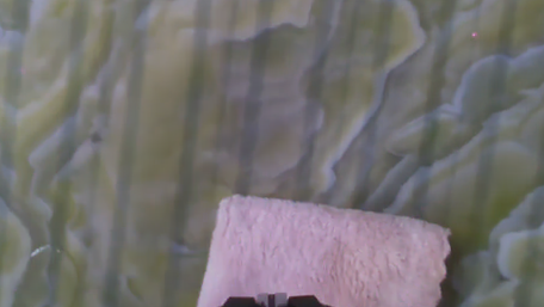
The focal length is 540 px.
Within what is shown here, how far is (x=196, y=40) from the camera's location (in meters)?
0.36

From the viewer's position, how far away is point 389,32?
1.163ft

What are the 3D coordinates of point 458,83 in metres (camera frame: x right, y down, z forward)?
(0.124, -0.047, 0.356)

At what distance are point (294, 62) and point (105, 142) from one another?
5.37 inches

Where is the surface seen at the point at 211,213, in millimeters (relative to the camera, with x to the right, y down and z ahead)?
(-41, 40, 364)

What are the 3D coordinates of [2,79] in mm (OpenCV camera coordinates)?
(-177, -49, 360)

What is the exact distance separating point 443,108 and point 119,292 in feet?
0.82

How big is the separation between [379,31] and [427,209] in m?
0.12

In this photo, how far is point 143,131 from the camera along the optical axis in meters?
0.36

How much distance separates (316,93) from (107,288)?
0.632 ft

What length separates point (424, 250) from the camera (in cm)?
30.0

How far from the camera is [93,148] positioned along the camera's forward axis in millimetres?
362

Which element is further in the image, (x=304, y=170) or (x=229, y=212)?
(x=304, y=170)

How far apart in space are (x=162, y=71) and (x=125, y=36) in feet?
0.11

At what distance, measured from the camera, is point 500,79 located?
0.35m

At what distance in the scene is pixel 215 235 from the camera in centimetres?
32.6

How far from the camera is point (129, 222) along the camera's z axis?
36.5cm

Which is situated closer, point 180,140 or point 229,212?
point 229,212

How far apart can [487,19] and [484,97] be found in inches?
1.99

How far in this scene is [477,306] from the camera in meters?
0.36
